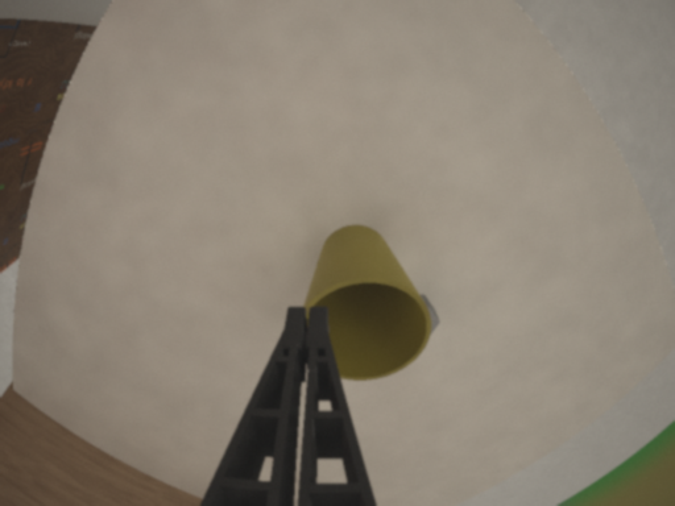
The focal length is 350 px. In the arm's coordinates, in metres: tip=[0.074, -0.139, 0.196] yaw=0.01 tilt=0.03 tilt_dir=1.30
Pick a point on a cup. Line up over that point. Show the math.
Cup: at (368, 312)
Where the gripper would land: (320, 191)
Gap right in the picture ~ 0.036 m
Gap up in the picture ~ -0.086 m
Picture right, in the arm's axes = (cos(yaw), sin(yaw)) = (cos(0.01), sin(0.01)) = (1.000, 0.010)
Picture up, in the arm's axes = (-sin(yaw), cos(yaw)) = (-0.010, 1.000)
Move = gap right * picture right + gap up * picture up = 0.036 * (1.000, 0.010) + (-0.086) * (-0.010, 1.000) = (0.037, -0.086) m
Goal = tip + move = (0.074, -0.139) + (0.037, -0.086) = (0.111, -0.225) m
Distance to move = sqrt(0.037**2 + (-0.086)**2) = 0.094 m
Lined up before the move (within 0.02 m)? 0.094 >= 0.02, so no
